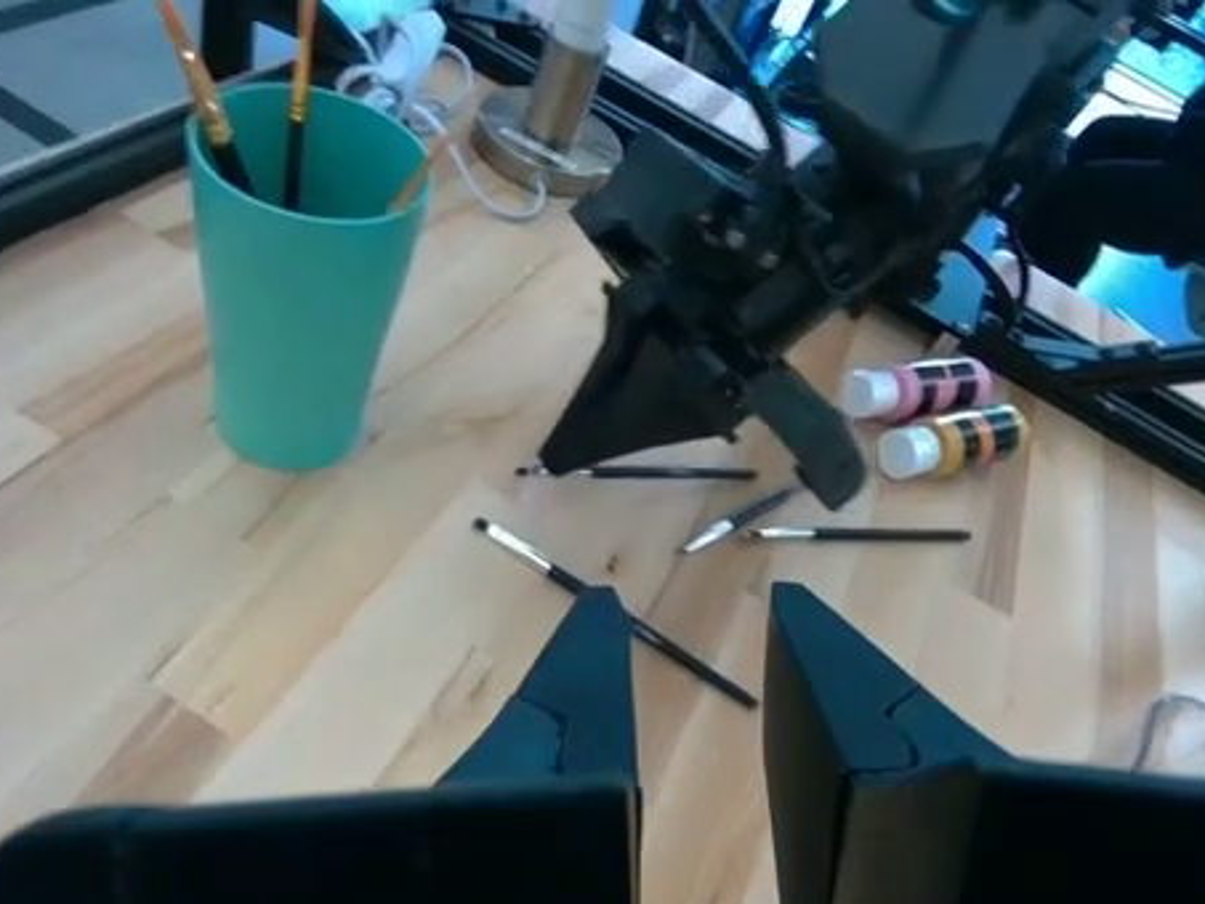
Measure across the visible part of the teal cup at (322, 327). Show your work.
Physical span: about 12.5 cm
Edges: (303, 139), (336, 462)
Span in the image = sqrt((336 - 303)^2 + (462 - 139)^2) = 325 px
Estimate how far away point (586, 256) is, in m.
0.518
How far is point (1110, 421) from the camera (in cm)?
58.3
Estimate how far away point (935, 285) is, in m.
0.588
